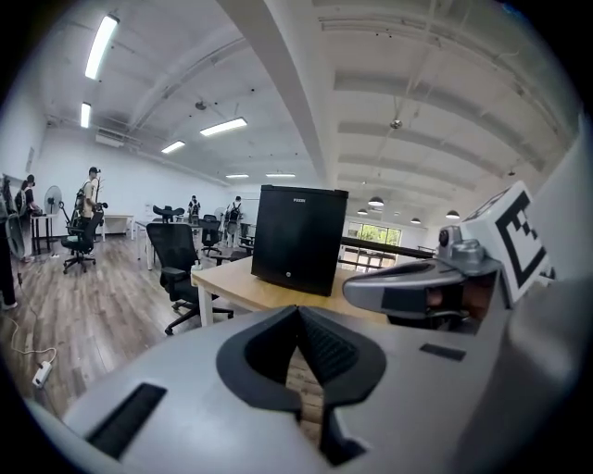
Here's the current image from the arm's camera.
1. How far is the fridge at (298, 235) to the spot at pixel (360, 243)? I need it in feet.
2.8 feet
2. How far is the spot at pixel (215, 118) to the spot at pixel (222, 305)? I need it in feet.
14.4 feet
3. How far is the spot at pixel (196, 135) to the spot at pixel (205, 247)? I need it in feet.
12.3 feet
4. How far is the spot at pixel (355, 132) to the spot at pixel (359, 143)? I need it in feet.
1.3 feet
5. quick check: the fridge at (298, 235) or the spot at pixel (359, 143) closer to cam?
the fridge at (298, 235)
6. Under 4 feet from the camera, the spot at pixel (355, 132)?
no
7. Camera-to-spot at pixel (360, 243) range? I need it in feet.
4.1 feet
